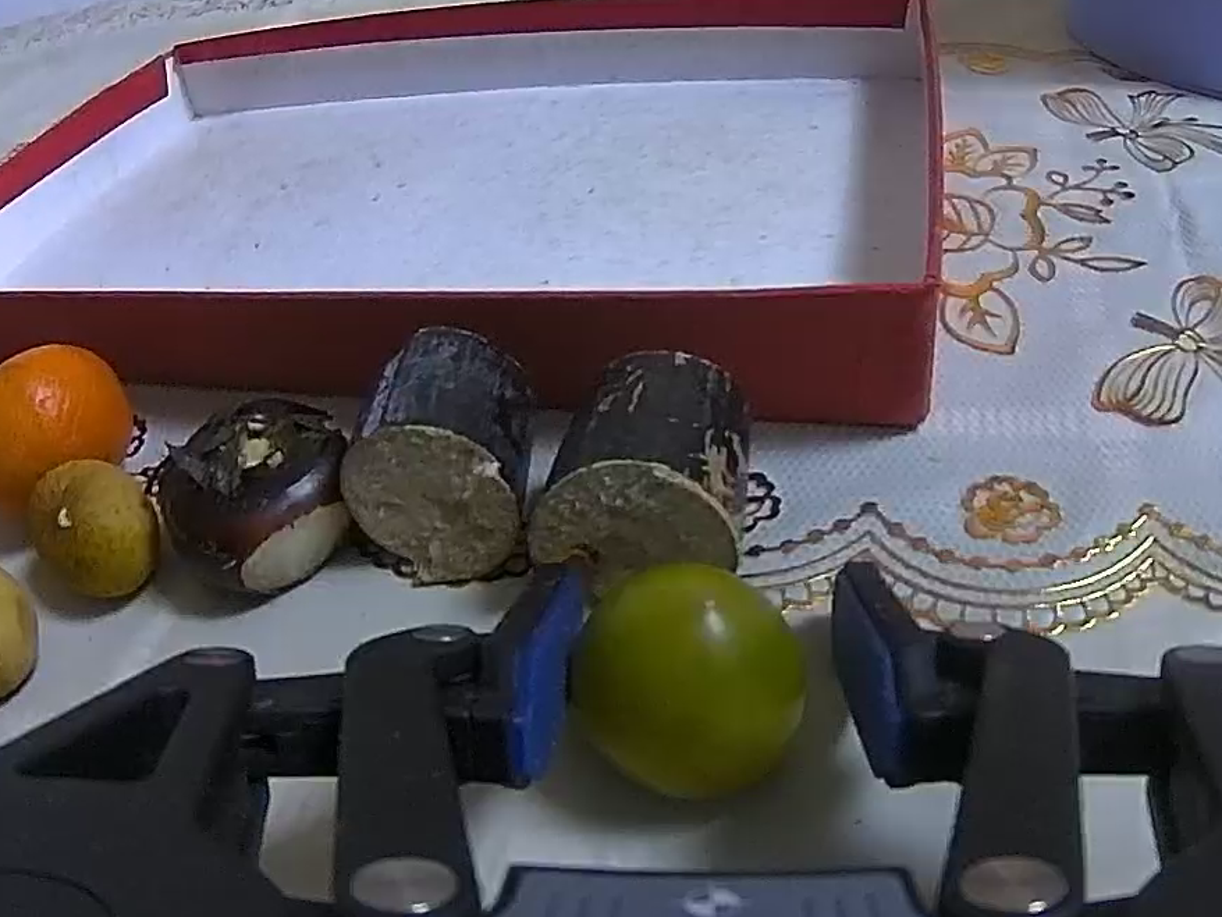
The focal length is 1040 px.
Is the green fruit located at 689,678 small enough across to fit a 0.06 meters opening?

Yes

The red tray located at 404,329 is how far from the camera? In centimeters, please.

Its depth is about 20.5 centimeters.

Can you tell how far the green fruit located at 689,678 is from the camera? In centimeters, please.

The camera is 11.8 centimeters from the green fruit located at 689,678.

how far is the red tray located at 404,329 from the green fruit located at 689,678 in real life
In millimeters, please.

About 114 millimeters.

